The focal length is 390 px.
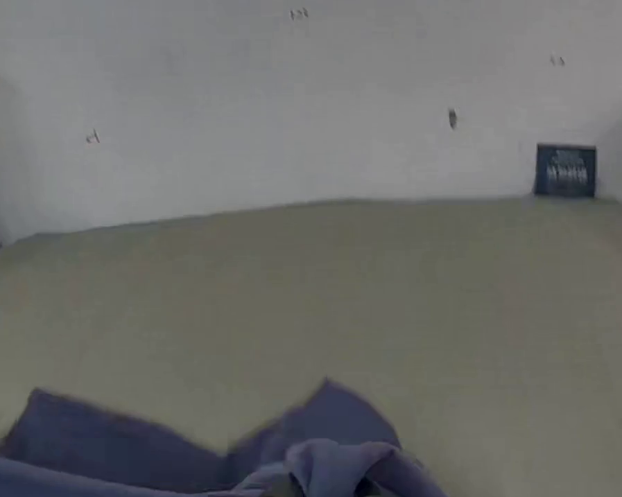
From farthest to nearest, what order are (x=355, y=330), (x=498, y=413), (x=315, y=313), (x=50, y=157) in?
(x=50, y=157) → (x=315, y=313) → (x=355, y=330) → (x=498, y=413)

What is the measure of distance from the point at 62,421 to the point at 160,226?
2.332 ft

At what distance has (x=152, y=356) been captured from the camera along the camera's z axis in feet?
1.522

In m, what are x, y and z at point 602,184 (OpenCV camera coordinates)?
(0.783, -0.204, 0.875)

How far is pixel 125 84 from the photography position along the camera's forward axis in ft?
3.150

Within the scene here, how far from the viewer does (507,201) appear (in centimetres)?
86.9

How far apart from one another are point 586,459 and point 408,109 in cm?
83.2

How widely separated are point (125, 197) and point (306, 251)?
700mm

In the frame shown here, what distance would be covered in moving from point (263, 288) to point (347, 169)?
49.8cm

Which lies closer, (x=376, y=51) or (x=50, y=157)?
(x=376, y=51)

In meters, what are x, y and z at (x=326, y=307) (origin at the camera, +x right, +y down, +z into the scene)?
(0.021, 0.079, 0.523)

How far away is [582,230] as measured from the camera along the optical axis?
658 millimetres

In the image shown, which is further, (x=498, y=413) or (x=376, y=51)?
(x=376, y=51)

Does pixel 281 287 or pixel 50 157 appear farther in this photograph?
pixel 50 157

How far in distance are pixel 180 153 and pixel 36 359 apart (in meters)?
0.686

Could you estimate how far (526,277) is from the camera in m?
0.524

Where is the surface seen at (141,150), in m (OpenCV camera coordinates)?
(-0.473, -0.287, 1.035)

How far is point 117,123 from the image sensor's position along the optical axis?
1010mm

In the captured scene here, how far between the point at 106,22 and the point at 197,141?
44.6 centimetres

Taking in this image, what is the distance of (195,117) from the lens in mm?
980

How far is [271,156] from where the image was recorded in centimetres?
99.9

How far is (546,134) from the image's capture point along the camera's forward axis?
86.1 centimetres

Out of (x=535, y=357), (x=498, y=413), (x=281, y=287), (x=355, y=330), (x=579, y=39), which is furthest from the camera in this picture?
(x=579, y=39)
